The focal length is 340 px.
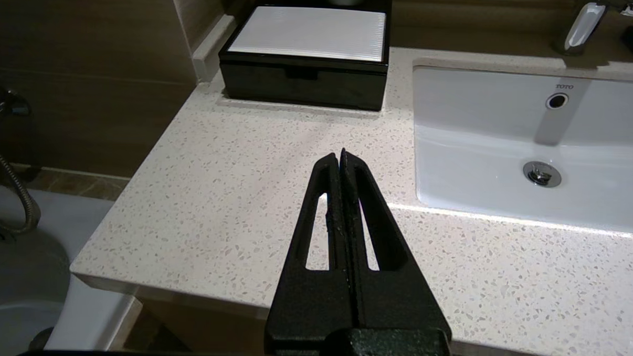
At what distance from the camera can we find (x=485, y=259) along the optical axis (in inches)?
12.17

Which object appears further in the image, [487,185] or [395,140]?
[487,185]

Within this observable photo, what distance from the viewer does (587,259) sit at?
0.306m

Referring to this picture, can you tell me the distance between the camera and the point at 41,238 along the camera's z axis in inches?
25.54

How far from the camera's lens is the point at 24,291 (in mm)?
862

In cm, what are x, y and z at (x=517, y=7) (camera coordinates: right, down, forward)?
(33.2, -28.3, 56.7)

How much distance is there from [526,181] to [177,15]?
58.0 centimetres

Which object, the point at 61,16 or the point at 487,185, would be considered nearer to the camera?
the point at 61,16

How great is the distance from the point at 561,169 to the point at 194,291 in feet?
1.976

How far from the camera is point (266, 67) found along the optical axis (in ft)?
1.398

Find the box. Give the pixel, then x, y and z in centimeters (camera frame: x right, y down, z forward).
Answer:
(305, 67), at (-1.4, -13.6, 42.2)

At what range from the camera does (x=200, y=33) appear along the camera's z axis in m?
0.486

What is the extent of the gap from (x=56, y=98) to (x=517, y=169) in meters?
0.804

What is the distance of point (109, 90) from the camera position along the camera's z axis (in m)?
0.547

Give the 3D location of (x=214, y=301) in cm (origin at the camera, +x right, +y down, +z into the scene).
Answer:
(-9.0, 10.8, 29.5)

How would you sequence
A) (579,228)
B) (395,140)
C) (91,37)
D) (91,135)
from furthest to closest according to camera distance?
(91,135)
(91,37)
(395,140)
(579,228)

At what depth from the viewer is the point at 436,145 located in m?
0.605

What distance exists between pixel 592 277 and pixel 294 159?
0.305m

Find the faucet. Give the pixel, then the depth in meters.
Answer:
[583, 25], 0.509 meters
